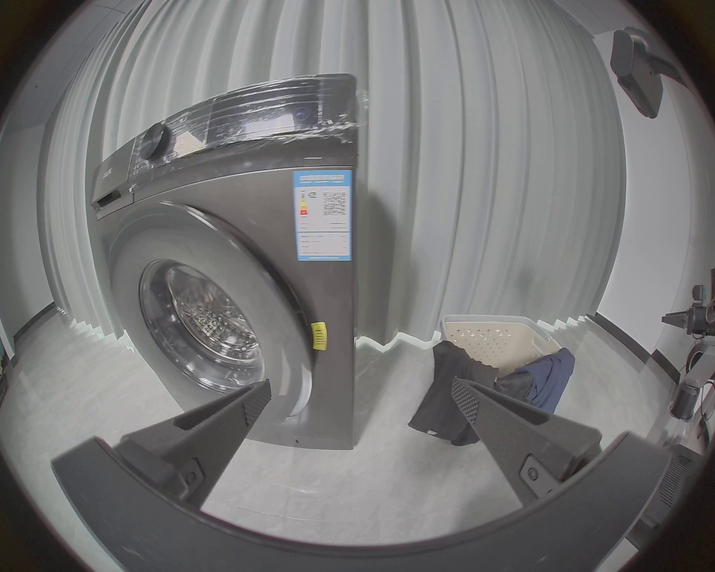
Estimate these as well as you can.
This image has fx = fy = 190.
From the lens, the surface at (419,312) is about 94.4 cm away.
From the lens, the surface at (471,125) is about 60.8 cm away.
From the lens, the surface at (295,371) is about 26.8 cm away.
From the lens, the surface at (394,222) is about 71.9 cm away.
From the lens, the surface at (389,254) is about 77.4 cm away.
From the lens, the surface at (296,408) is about 30.1 cm away.
